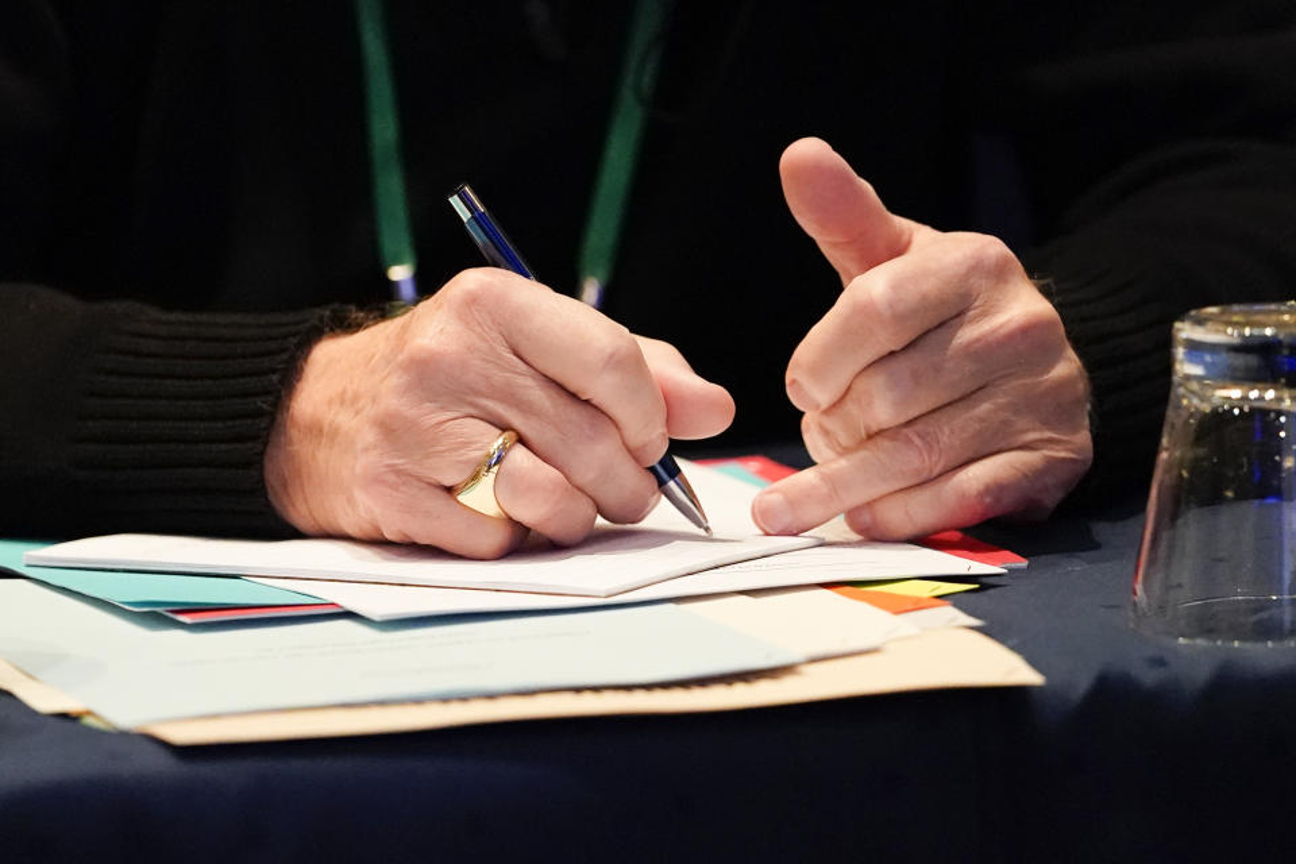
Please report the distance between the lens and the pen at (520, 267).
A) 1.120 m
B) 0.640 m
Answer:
B
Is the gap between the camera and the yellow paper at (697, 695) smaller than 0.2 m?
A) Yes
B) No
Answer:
B
